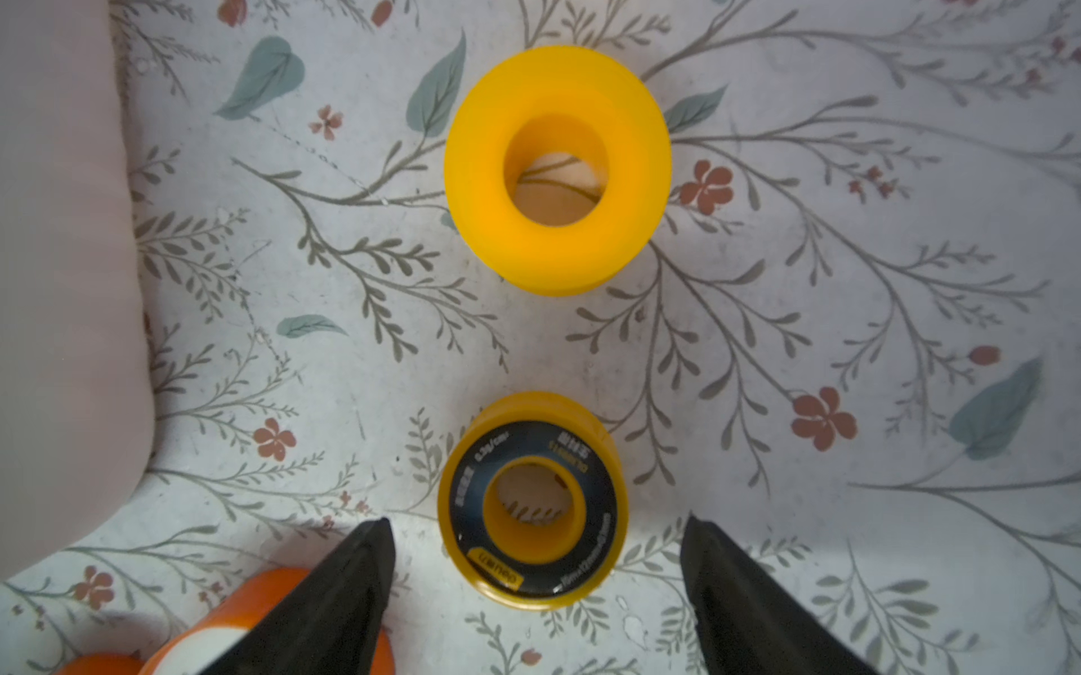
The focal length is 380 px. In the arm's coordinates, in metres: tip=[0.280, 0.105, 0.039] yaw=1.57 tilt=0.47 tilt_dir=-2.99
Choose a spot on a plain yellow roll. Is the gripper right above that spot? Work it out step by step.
Plain yellow roll: pixel (473, 169)
Where the gripper would land: (545, 494)
Offset right in the picture ≈ -0.017 m
Offset up in the picture ≈ 0.090 m
Picture right, in the arm's axes = (cos(yaw), sin(yaw)) = (cos(1.57), sin(1.57)) = (0.001, 1.000)
Picture up, in the arm's axes = (-sin(yaw), cos(yaw)) = (-1.000, 0.001)
Move = offset right * picture right + offset up * picture up = -0.017 * (0.001, 1.000) + 0.090 * (-1.000, 0.001) = (-0.090, -0.017) m
New position = tip + move = (0.280, 0.105) + (-0.090, -0.017) = (0.190, 0.088) m
Distance to move = sqrt((-0.090)^2 + (-0.017)^2) = 0.092 m
Lined up (within 0.02 m)? 0.092 >= 0.02, so no
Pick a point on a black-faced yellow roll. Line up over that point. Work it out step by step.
Black-faced yellow roll: pixel (467, 496)
Where the gripper would land: (545, 494)
Offset right in the picture ≈ -0.020 m
Offset up in the picture ≈ 0.007 m
Picture right, in the arm's axes = (cos(yaw), sin(yaw)) = (cos(1.57), sin(1.57)) = (0.001, 1.000)
Picture up, in the arm's axes = (-sin(yaw), cos(yaw)) = (-1.000, 0.001)
Move = offset right * picture right + offset up * picture up = -0.020 * (0.001, 1.000) + 0.007 * (-1.000, 0.001) = (-0.007, -0.020) m
New position = tip + move = (0.280, 0.105) + (-0.007, -0.020) = (0.273, 0.085) m
Distance to move = sqrt((-0.007)^2 + (-0.020)^2) = 0.021 m
Lined up already (within 0.02 m)? 0.021 >= 0.02, so no
